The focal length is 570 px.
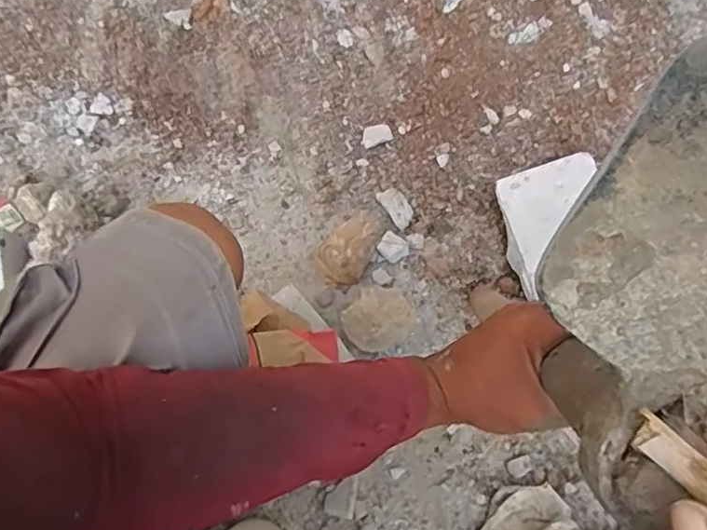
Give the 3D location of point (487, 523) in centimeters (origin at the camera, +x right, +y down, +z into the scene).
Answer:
(16.5, 31.8, 71.5)

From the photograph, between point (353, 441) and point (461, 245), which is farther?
point (461, 245)

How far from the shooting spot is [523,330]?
388mm

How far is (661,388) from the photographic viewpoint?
23.5 cm

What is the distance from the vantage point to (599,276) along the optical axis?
0.798 feet

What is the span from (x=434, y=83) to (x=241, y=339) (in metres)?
0.559

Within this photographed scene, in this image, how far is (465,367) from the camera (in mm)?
398

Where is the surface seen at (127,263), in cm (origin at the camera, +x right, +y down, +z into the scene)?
(-14.9, -0.2, 37.5)

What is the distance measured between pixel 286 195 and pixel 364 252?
0.150 meters

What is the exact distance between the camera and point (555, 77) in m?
0.798

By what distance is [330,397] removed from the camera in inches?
14.85

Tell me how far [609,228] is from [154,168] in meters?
0.743

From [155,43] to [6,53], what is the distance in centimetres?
25.1

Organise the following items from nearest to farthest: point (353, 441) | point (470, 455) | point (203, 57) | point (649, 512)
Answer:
point (649, 512), point (353, 441), point (470, 455), point (203, 57)

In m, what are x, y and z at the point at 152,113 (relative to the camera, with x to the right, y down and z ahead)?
(-0.306, -0.231, 0.857)

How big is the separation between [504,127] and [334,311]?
358 millimetres

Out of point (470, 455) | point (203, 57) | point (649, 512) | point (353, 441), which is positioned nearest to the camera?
point (649, 512)

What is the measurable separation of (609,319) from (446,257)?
571mm

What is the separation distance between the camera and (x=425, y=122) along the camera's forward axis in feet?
2.742

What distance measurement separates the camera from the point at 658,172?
0.254 m

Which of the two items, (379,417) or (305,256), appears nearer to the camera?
(379,417)

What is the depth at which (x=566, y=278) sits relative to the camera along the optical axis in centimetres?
24.5
